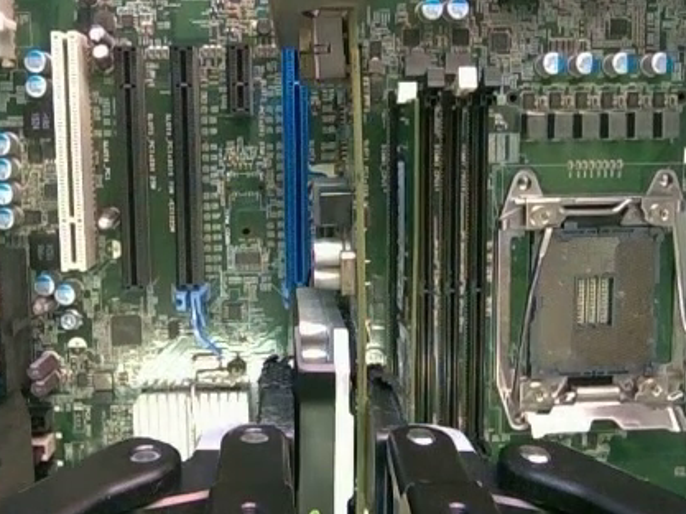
1. How far is the motherboard at [593, 111] from where the picture was taken in meters? Return JSON.
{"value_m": 0.247}
2. Tell me how wide the CPU socket at [588, 280] is. (Unit: meters) Return JSON.
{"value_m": 0.076}
3. Guess how far the CPU socket at [588, 280] is from the lens. (Unit: meters) Return JSON.
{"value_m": 0.252}
4. Between the motherboard at [593, 111] and the CPU socket at [588, 280], what's the distance in meters? Return JSON.
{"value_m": 0.066}
